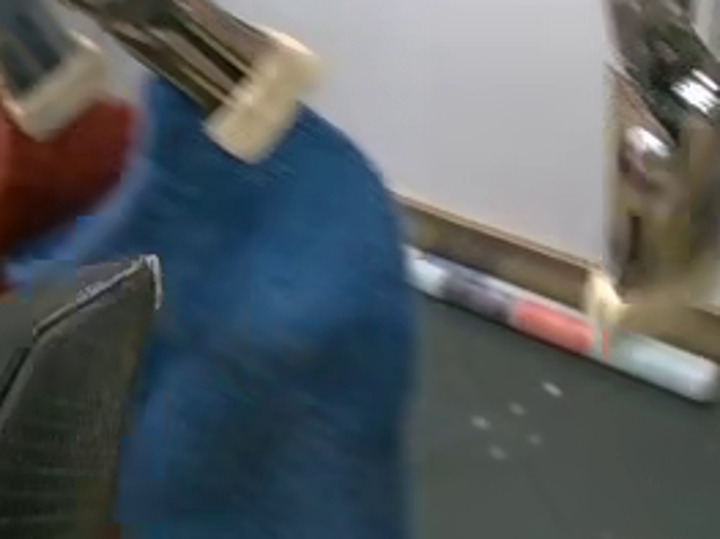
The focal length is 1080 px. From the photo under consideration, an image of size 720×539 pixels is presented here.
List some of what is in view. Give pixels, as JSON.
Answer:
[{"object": "free clips", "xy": [704, 129]}]

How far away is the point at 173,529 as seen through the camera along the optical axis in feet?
0.858

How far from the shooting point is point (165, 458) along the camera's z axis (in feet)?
0.804

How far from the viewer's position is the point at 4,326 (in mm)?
83

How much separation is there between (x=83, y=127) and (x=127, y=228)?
0.115 ft

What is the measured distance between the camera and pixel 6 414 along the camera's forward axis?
0.074 m

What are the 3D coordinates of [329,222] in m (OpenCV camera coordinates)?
(-0.005, -0.009, 0.204)

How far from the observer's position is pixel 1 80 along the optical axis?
8.67 inches

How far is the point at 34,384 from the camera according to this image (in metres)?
0.079

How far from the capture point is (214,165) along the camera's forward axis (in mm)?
200

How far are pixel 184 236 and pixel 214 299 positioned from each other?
1.4 centimetres

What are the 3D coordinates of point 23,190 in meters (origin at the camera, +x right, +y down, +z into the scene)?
(-0.071, -0.017, 0.229)

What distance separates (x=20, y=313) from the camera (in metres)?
0.085

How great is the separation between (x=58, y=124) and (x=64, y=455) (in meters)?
0.156
